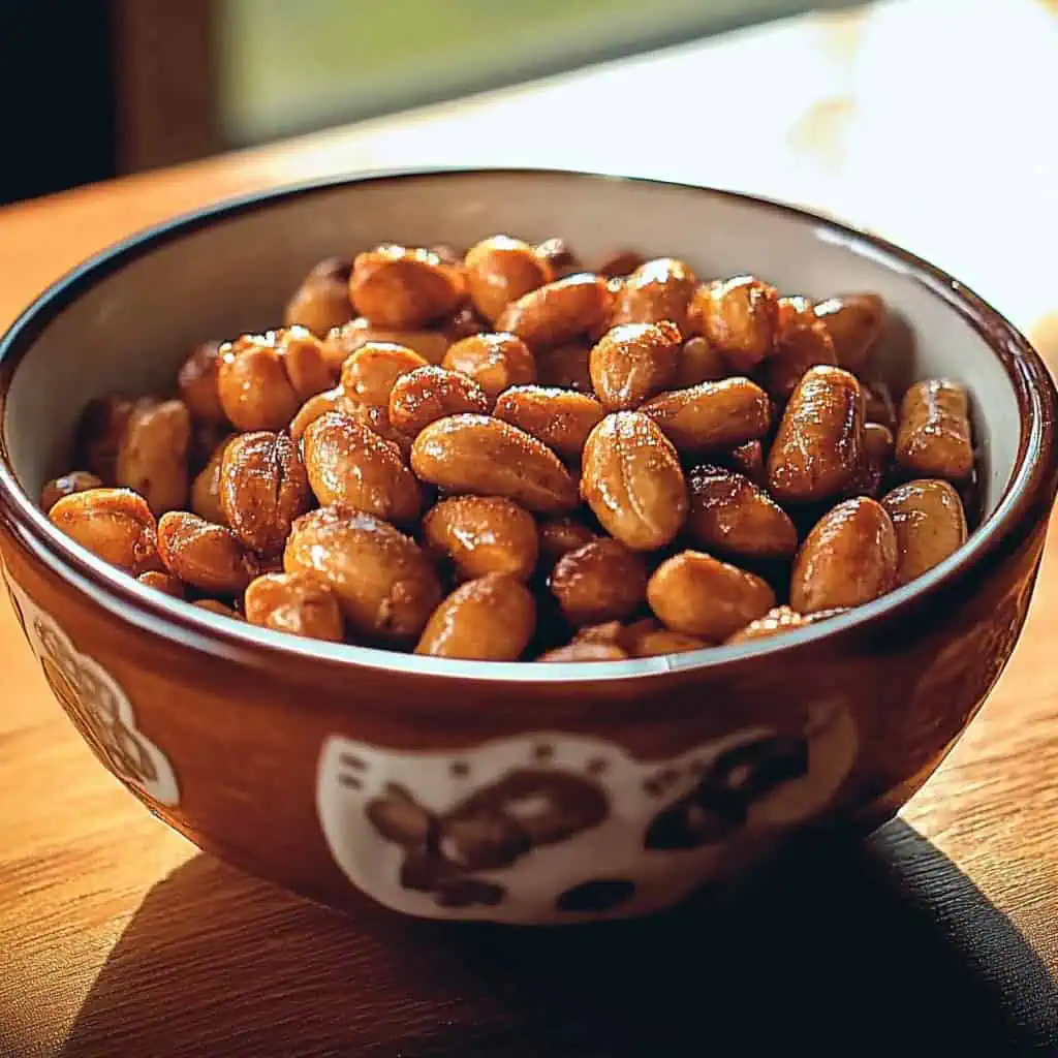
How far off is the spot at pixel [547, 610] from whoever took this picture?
26.0 centimeters

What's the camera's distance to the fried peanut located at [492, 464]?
26.3 centimeters

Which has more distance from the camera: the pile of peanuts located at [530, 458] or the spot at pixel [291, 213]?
the spot at pixel [291, 213]

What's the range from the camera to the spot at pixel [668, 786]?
23.0 centimeters

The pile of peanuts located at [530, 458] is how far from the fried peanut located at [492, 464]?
0.6 centimeters

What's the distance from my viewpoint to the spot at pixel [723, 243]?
31.9 centimeters

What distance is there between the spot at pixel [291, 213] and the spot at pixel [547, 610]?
8.3 centimeters

